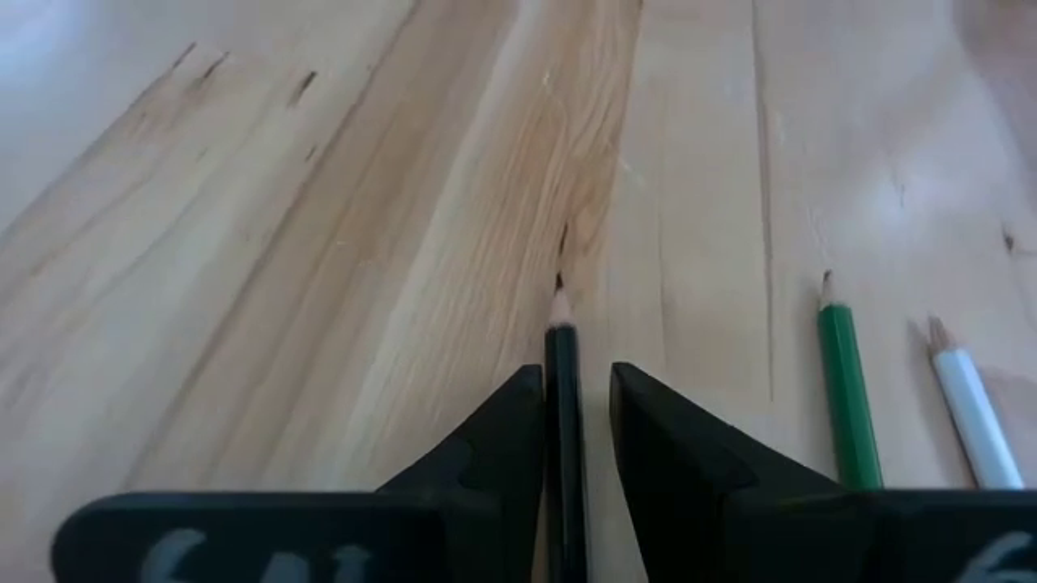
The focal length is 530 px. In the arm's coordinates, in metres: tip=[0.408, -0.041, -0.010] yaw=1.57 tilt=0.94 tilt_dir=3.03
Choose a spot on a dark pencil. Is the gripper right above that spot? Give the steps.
Dark pencil: pixel (567, 527)
Spot straight below the gripper: (572, 387)
Offset right in the picture ≈ -0.004 m
Offset up in the picture ≈ -0.028 m
Picture right, in the arm's axes = (cos(yaw), sin(yaw)) = (cos(1.57), sin(1.57)) = (0.001, 1.000)
Picture up, in the arm's axes = (-sin(yaw), cos(yaw)) = (-1.000, 0.001)
Move = offset right × picture right + offset up × picture up = -0.004 × (0.001, 1.000) + (-0.028) × (-1.000, 0.001) = (0.028, -0.004) m
Goal = tip + move = (0.408, -0.041) + (0.028, -0.004) = (0.436, -0.045) m
Distance to move = √(0.028² + (-0.004)²) = 0.028 m
Lined up (within 0.02 m)? 0.028 ≥ 0.02, so no
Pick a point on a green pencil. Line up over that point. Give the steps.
Green pencil: pixel (844, 374)
Spot straight below the gripper: (572, 387)
Offset right in the picture ≈ 0.058 m
Offset up in the picture ≈ 0.003 m
Picture right, in the arm's axes = (cos(yaw), sin(yaw)) = (cos(1.57), sin(1.57)) = (0.001, 1.000)
Picture up, in the arm's axes = (-sin(yaw), cos(yaw)) = (-1.000, 0.001)
Move = offset right × picture right + offset up × picture up = 0.058 × (0.001, 1.000) + 0.003 × (-1.000, 0.001) = (-0.003, 0.058) m
Goal = tip + move = (0.408, -0.041) + (-0.003, 0.058) = (0.405, 0.017) m
Distance to move = √((-0.003)² + 0.058²) = 0.058 m
Lined up to begin with (within 0.02 m)? 0.058 ≥ 0.02, so no
